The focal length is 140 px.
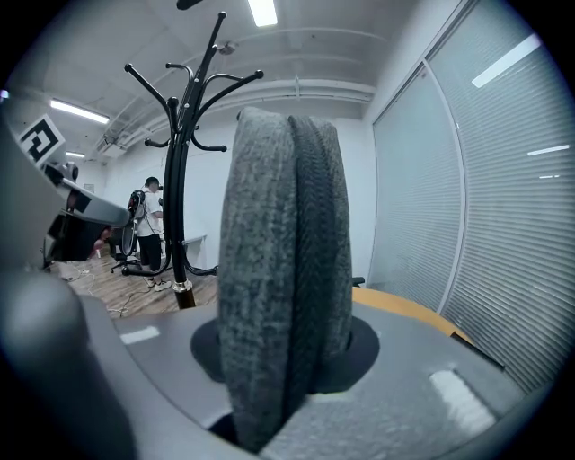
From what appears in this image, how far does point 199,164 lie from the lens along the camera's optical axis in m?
1.92

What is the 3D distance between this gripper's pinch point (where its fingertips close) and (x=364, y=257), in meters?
1.77

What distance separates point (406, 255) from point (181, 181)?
143.8cm

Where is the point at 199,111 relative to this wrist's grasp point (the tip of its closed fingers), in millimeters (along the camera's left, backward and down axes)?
(203, -125, -329)

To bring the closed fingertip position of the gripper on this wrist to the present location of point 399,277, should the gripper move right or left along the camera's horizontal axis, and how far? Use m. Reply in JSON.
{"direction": "right", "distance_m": 0.993}

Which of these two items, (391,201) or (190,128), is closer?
(190,128)

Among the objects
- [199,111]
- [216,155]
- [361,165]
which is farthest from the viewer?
[216,155]

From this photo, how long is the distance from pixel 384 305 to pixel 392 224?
0.93 meters

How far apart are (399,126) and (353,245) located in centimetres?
138.5

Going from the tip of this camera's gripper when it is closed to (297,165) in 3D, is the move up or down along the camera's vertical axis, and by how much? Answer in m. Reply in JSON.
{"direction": "up", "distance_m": 0.082}

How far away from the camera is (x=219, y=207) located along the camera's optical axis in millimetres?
1981

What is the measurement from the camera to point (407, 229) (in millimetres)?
921

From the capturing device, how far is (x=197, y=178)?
1.96 meters

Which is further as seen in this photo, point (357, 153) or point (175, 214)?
point (357, 153)

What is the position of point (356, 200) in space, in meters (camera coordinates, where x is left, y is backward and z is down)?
(-0.837, -1.549, -0.326)

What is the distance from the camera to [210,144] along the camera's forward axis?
185.9cm

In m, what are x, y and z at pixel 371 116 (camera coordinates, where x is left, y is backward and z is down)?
(-1.068, -1.287, -1.421)

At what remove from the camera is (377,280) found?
4.307 ft

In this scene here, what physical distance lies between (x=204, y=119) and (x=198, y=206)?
5.157ft

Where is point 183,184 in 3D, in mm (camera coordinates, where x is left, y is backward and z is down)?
(240, -262, -99)

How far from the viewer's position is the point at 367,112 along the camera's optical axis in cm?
137.9

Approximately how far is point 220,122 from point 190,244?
216.6cm

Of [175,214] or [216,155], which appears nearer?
[175,214]

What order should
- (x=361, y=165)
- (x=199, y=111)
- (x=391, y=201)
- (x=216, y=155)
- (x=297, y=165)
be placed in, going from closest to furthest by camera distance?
(x=297, y=165)
(x=199, y=111)
(x=391, y=201)
(x=361, y=165)
(x=216, y=155)

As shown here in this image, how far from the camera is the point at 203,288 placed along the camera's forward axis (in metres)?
1.69

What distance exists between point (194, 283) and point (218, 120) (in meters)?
2.67

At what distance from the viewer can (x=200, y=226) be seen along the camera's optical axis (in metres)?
2.05
